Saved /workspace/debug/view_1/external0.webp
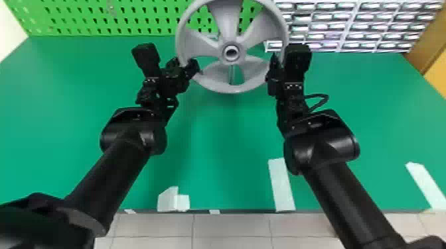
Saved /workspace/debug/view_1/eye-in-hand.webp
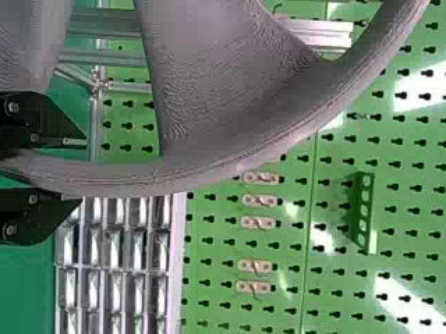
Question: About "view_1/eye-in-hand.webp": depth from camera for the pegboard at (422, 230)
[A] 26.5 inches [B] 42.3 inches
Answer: [A]

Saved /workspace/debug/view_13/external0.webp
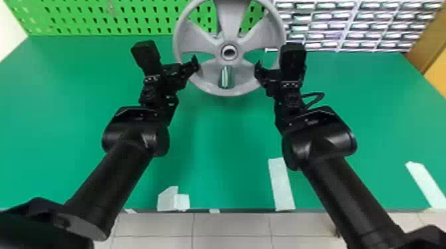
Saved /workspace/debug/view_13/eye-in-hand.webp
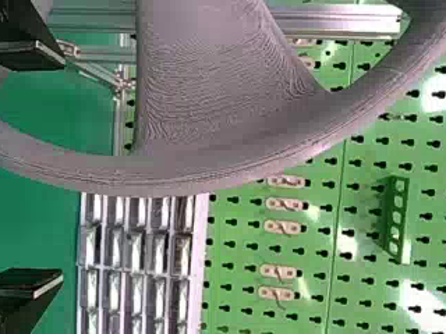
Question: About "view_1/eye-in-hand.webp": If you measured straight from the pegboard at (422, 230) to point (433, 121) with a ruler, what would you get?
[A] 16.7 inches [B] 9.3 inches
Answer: [B]

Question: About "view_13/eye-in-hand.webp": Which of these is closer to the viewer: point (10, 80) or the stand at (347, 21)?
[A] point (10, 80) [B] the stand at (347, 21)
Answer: [B]

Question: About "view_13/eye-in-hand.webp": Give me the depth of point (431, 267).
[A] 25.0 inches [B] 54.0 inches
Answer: [A]

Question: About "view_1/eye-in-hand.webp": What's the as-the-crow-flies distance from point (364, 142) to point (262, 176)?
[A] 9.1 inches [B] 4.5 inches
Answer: [A]

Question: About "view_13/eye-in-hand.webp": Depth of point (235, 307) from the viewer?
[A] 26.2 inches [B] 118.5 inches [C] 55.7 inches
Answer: [A]

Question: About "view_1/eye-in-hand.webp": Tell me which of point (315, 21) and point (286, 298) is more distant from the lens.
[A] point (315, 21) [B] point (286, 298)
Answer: [B]

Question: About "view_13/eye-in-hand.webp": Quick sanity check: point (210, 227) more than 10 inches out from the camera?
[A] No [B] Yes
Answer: [B]

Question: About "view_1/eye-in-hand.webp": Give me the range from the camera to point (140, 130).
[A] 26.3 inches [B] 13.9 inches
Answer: [A]

